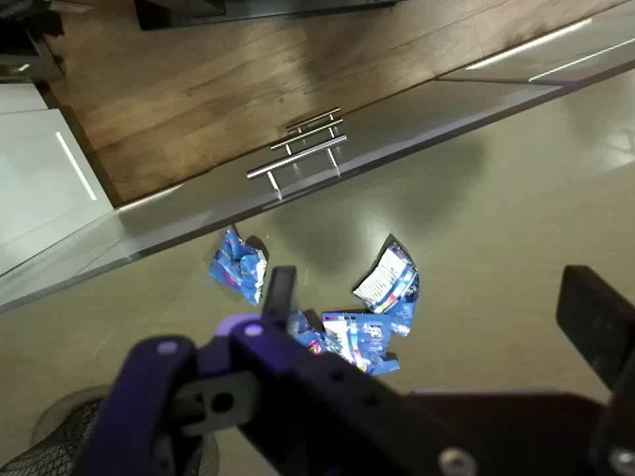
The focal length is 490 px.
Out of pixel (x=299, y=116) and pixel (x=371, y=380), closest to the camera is pixel (x=371, y=380).
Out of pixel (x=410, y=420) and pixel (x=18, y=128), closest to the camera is pixel (x=410, y=420).
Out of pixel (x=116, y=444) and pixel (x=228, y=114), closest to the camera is pixel (x=116, y=444).
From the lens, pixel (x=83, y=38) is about fifty-one inches away.
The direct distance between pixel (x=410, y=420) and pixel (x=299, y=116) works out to fifty-two inches.
